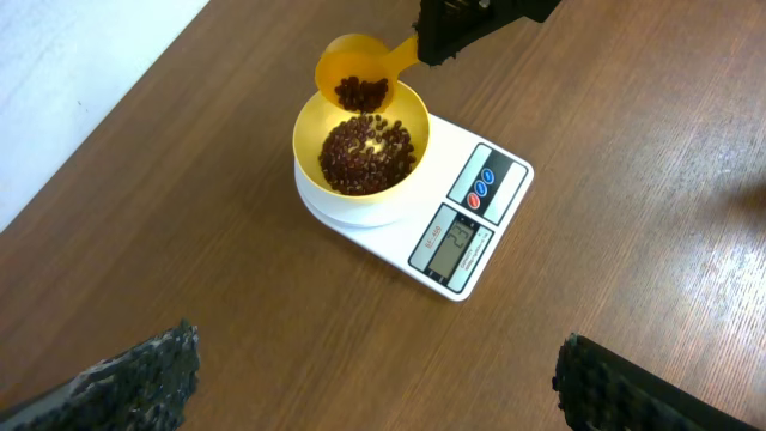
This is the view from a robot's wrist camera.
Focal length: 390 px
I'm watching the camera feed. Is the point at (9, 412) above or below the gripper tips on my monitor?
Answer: below
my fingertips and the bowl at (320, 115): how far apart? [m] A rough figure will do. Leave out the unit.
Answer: 0.30
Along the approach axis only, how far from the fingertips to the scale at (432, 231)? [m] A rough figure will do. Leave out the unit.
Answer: 0.25
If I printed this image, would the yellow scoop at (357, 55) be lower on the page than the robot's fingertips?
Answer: no
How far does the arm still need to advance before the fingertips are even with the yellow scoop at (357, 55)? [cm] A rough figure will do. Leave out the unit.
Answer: 23
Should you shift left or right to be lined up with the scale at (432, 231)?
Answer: right
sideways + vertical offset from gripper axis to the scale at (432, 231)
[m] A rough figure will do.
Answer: 0.05 right, 0.10 down
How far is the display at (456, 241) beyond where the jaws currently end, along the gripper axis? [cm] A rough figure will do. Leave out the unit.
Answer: 24
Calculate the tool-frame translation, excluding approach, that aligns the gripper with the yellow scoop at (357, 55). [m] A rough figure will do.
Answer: 0.02 left, 0.05 up
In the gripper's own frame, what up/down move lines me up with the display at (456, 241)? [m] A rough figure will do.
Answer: 0.11 down
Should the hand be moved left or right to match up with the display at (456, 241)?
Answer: right
